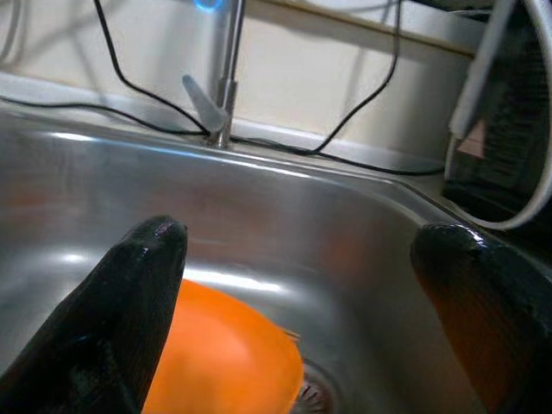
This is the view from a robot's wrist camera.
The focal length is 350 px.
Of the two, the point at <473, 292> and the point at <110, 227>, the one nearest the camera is the point at <473, 292>.
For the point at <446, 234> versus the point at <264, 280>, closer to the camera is the point at <446, 234>.
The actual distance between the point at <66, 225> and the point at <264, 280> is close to 261 millimeters.
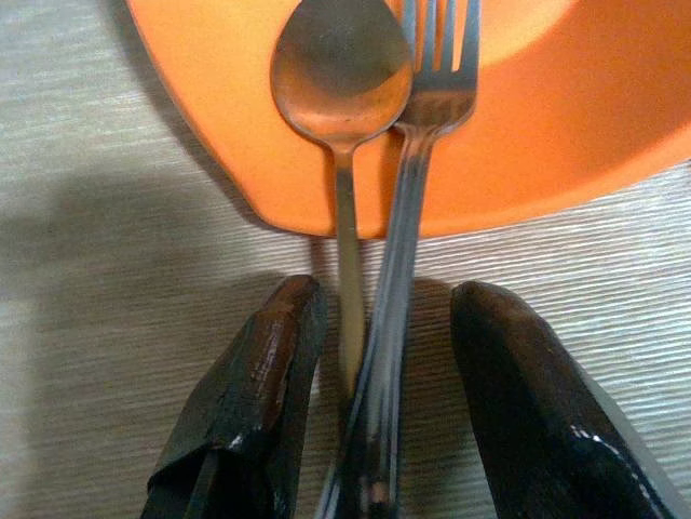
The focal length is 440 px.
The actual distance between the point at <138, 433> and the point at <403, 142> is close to 98 millimeters.
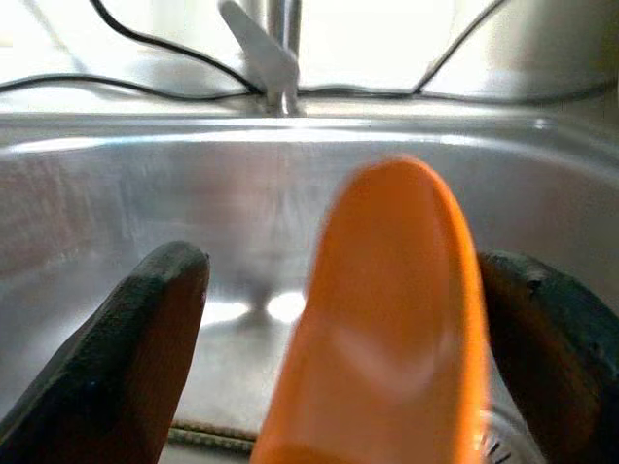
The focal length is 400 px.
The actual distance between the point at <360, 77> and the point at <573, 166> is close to 209 millimeters.
